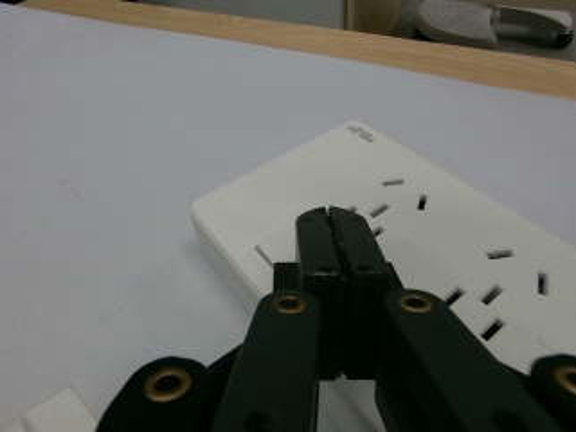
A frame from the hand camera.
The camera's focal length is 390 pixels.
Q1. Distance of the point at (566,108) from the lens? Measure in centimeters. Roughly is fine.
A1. About 21 centimeters.

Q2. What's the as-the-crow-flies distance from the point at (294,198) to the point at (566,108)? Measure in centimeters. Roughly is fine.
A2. About 17 centimeters, straight-line.

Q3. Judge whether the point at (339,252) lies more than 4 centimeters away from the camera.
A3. yes

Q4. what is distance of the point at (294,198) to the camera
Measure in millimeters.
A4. That's 143 millimeters.

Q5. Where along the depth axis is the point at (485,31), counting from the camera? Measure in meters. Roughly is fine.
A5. 1.50 meters from the camera.

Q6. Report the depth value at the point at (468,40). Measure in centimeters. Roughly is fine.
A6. I'd estimate 150 centimeters.

